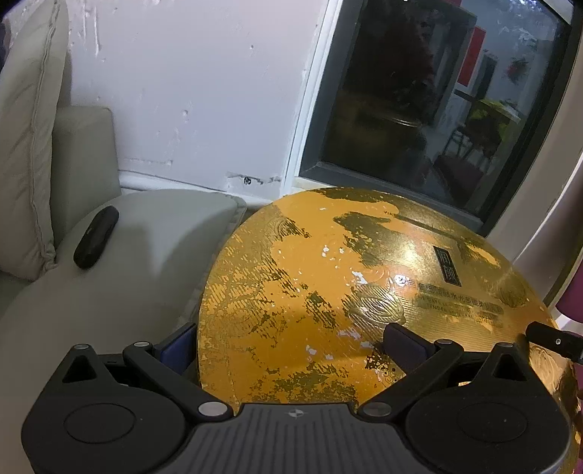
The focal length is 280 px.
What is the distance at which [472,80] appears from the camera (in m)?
0.392

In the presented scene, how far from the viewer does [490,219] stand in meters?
0.543

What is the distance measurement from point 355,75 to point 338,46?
0.065m

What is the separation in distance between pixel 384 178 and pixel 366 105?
0.158m

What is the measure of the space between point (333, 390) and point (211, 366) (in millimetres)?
59

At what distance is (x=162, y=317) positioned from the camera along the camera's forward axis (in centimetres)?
26.3

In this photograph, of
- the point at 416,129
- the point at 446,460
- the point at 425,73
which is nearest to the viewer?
the point at 446,460

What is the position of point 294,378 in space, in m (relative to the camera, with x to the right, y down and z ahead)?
(0.001, 0.066, 0.121)

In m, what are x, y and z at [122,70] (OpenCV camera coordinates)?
(-0.294, -0.299, 0.363)

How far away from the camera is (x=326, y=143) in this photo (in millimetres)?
534

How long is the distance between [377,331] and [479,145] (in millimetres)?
525

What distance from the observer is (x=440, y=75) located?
1.329 feet

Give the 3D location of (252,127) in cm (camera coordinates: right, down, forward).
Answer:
(-6.0, -17.1, 41.5)

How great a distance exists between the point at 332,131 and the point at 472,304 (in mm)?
423

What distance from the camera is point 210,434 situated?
47mm

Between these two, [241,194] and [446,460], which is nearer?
[446,460]

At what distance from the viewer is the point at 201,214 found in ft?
1.255

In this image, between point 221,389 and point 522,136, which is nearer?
point 221,389

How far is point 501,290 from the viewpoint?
8.19 inches

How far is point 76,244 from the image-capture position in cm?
32.5

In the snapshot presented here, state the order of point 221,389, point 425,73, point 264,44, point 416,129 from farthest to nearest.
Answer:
1. point 416,129
2. point 425,73
3. point 264,44
4. point 221,389

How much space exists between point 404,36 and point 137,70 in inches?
18.12
